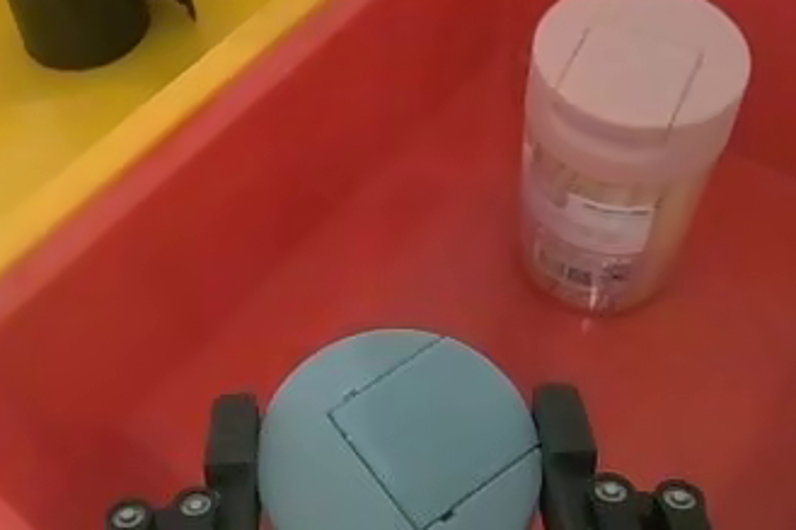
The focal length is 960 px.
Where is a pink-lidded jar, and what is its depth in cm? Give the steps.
Pixel: (627, 134)
Opposite edges: (523, 112), (711, 175)
Size in pixels = √((711 − 523)² + (175 − 112)²) = 198 px
True size ≈ 4.7 cm
Depth = focal length × true size ÷ size in pixels = 960 × 4.7 ÷ 198 = 22.8 cm
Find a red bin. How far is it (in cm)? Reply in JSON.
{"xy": [308, 124], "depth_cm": 25.9}
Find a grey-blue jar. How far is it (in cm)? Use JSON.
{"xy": [390, 490], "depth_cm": 15.7}
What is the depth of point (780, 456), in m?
0.240
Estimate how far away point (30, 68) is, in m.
0.344
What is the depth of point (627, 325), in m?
0.266
